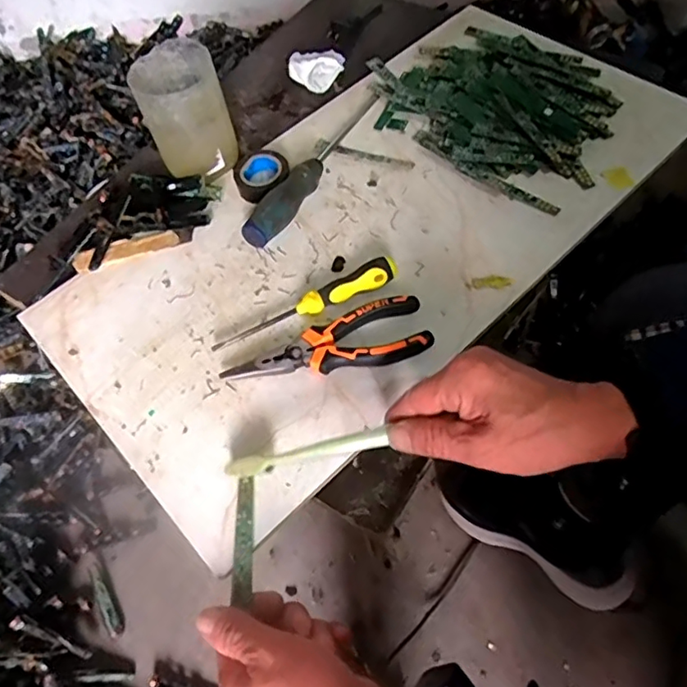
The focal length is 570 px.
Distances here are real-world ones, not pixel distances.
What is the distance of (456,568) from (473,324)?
17.65 inches

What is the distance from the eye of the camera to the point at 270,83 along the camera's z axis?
2.080 ft

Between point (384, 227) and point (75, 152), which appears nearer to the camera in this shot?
point (384, 227)

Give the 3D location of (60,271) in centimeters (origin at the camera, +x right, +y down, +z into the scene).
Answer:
(-24.6, -6.2, 49.9)

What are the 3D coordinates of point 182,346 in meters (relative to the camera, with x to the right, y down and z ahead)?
(-0.129, 0.002, 0.460)

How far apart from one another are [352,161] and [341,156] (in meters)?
0.013

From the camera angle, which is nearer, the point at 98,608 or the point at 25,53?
the point at 98,608

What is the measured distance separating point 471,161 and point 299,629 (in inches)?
16.22

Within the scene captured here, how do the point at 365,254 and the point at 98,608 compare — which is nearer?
the point at 365,254

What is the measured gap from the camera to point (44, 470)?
856 mm

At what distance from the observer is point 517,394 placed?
1.064 ft

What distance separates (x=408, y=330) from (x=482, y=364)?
12.7 cm

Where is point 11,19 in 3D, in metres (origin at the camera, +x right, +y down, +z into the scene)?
(-0.702, -0.684, 1.212)

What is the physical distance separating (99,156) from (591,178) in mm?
955

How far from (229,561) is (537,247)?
339 mm

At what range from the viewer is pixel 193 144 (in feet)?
1.711

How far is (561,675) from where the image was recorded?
0.693 metres

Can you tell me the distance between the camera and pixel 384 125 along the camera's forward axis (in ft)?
1.881

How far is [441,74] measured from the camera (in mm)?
588

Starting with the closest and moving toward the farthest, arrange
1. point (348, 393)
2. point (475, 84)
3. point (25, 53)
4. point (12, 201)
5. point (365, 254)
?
point (348, 393), point (365, 254), point (475, 84), point (12, 201), point (25, 53)

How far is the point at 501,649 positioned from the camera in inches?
28.01

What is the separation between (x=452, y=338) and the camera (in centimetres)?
44.7

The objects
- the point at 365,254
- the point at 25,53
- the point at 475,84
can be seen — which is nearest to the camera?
the point at 365,254
